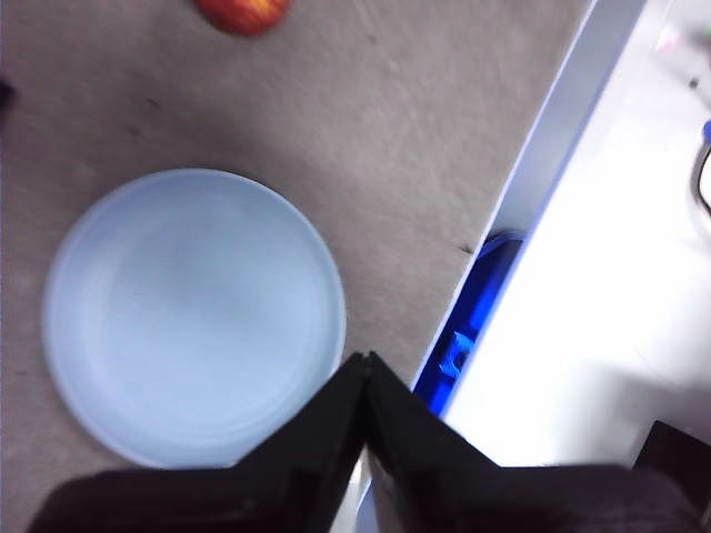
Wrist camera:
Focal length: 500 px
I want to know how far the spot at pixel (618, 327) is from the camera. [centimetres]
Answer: 34.4 cm
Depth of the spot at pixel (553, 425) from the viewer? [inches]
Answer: 13.5 in
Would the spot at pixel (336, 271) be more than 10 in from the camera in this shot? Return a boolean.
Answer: true
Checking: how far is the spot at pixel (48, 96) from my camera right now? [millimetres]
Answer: 367 mm
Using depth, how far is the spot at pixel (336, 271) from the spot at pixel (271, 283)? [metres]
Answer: 0.049 m
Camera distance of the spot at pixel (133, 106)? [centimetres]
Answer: 36.4 cm
